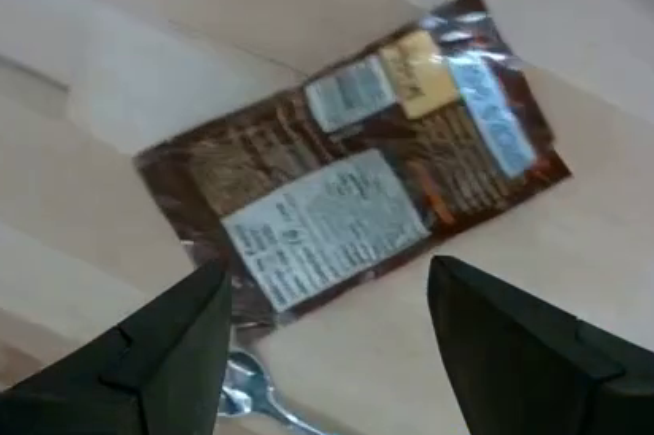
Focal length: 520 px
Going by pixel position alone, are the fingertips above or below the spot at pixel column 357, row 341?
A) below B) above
B) above

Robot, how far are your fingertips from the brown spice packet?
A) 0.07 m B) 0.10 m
A) 0.07 m

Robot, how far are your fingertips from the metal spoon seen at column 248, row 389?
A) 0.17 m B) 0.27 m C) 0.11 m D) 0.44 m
C) 0.11 m

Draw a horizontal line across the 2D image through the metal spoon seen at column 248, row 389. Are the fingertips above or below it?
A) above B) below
A) above

